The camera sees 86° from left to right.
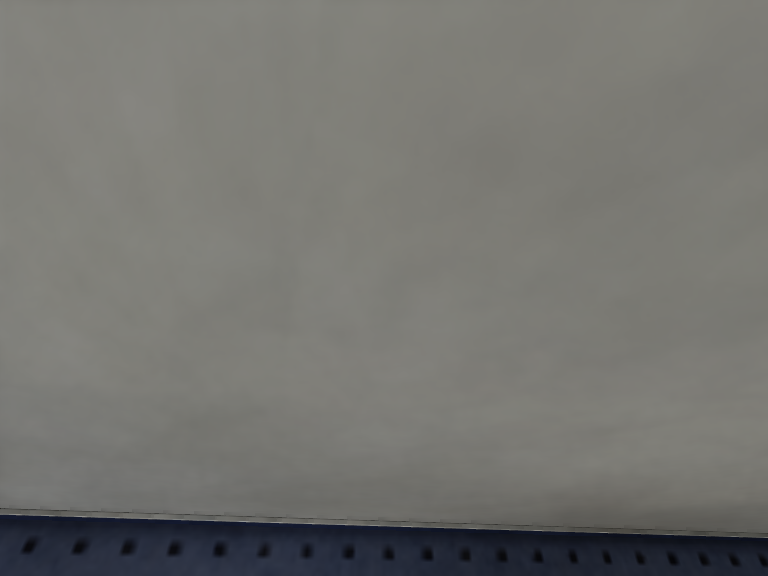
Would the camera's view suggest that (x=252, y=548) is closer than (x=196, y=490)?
No

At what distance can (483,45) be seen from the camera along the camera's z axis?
0.12m

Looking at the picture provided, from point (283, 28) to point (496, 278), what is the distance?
0.452ft

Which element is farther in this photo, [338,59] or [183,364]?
[183,364]

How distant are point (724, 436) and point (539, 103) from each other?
43.9 centimetres

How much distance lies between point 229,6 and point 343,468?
499 millimetres

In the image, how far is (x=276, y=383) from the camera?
11.97 inches

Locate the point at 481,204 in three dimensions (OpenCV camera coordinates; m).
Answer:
(0.038, -0.033, 0.163)

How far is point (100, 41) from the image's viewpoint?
0.379 ft

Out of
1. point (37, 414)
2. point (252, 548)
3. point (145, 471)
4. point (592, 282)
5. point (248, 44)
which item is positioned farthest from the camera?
point (252, 548)

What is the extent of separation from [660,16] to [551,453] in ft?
1.44

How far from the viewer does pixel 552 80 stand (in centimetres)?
12.4

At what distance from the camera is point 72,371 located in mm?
289

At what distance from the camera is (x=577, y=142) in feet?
0.46

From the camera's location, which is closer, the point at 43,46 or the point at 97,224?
the point at 43,46

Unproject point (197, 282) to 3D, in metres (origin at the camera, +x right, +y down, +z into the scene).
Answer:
(-0.092, -0.003, 0.205)

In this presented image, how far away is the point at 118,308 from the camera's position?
0.22 metres

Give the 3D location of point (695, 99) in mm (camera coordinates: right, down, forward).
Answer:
(96, -58, 128)

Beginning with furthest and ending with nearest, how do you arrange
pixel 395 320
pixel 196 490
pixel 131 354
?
1. pixel 196 490
2. pixel 131 354
3. pixel 395 320

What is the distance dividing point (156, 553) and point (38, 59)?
0.99 meters

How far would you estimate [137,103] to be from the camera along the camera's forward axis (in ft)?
0.43

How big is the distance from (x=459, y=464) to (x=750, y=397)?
0.29 m

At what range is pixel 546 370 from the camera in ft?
0.93
